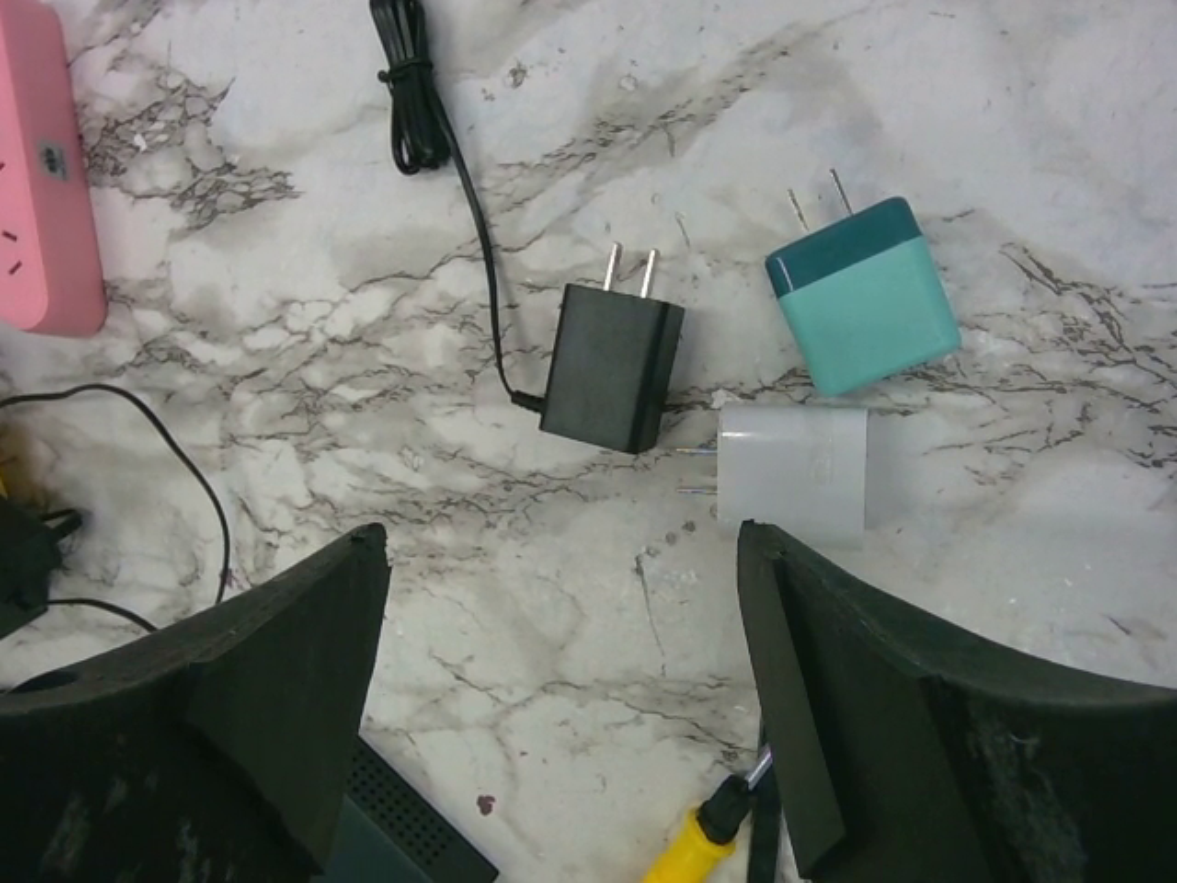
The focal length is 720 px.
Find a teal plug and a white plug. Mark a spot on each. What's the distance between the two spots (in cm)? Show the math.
Teal plug: at (865, 298), depth ≈ 19.5 cm
White plug: at (791, 468), depth ≈ 20.6 cm
Difference across the image ≈ 4.9 cm
Depth difference = 20.6 - 19.5 = 1.1 cm
Total distance = √(difference across the image² + depth difference²) = √(4.9² + 1.1²) = 5.0 cm
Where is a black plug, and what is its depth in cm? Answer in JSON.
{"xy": [613, 365], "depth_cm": 22.4}
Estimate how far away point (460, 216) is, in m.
0.27
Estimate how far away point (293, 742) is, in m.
0.10
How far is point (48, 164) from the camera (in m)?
0.31
